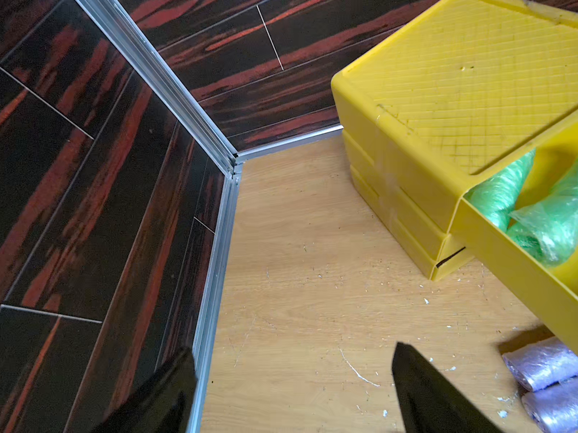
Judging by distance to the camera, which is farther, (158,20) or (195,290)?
(195,290)

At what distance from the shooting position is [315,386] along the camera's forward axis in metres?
0.351

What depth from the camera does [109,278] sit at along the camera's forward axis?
14.27 inches

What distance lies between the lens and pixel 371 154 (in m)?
0.298

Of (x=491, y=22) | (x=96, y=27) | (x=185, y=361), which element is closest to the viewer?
(x=185, y=361)

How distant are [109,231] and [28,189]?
10.1cm

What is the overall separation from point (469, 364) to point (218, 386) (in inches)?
14.49

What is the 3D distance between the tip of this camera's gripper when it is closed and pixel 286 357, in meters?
0.329

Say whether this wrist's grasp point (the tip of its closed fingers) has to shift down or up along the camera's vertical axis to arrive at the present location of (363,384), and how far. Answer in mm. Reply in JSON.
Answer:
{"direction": "down", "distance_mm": 166}

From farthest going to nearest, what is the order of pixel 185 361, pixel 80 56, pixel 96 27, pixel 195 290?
1. pixel 195 290
2. pixel 96 27
3. pixel 80 56
4. pixel 185 361

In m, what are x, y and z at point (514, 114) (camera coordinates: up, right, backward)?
(0.077, 0.182, -0.196)

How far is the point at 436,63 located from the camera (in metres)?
0.251

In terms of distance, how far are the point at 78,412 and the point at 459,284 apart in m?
0.532

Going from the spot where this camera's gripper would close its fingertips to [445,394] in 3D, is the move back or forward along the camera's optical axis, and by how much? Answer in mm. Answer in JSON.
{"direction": "back", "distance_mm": 27}

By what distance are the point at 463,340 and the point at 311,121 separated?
47.2 centimetres

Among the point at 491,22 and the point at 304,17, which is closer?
the point at 491,22

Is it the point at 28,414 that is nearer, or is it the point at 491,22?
the point at 491,22

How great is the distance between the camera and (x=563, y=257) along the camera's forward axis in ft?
0.574

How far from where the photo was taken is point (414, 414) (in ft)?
0.259

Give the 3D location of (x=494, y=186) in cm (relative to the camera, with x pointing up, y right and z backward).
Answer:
(2.4, 17.4, -20.5)

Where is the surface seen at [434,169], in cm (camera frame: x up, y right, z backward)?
(3.6, 11.9, -20.0)

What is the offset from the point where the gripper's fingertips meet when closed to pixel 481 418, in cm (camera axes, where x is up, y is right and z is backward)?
(0.2, 4.9, 3.3)

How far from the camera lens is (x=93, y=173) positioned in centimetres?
36.1

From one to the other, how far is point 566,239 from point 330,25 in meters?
0.400

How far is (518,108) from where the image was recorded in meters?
0.197

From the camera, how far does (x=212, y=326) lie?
0.460 meters

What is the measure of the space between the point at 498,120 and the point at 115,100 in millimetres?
514
